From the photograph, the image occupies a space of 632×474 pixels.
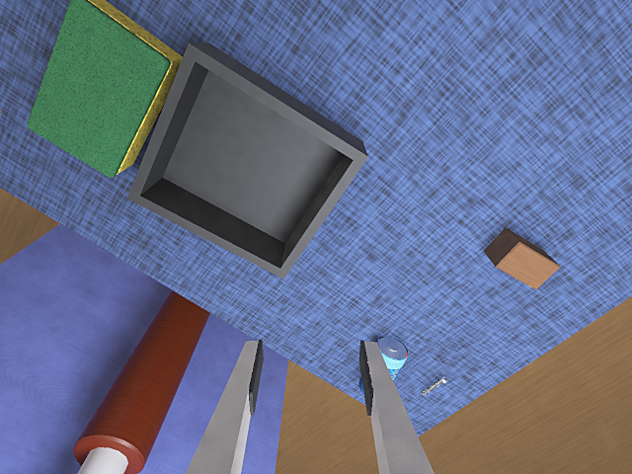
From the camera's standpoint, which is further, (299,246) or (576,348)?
(576,348)

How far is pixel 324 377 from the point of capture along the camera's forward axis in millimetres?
422

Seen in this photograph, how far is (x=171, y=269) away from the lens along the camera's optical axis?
35.9cm

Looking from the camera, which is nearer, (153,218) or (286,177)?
(286,177)

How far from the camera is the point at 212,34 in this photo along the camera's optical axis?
0.870ft

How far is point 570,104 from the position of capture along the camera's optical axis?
0.281 metres

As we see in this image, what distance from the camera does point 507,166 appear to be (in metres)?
0.304

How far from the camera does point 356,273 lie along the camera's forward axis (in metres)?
0.356

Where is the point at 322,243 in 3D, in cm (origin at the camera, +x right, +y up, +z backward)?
(0.6, -0.6, -34.2)

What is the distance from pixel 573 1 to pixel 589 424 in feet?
6.191

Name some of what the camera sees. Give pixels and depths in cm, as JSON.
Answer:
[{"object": "sponge", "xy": [103, 86], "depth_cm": 25.0}, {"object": "bolt", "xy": [434, 385], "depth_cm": 41.6}, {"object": "block", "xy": [520, 259], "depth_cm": 31.0}, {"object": "tray", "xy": [244, 161], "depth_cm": 30.5}]

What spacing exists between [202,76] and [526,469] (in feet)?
7.065

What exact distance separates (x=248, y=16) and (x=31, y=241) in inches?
51.94

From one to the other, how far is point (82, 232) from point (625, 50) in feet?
1.513

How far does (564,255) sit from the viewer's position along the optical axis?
1.118 feet

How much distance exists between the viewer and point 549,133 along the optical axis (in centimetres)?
29.1

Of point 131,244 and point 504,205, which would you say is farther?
point 131,244

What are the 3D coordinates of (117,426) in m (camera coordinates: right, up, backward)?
(-0.251, -0.238, -0.467)
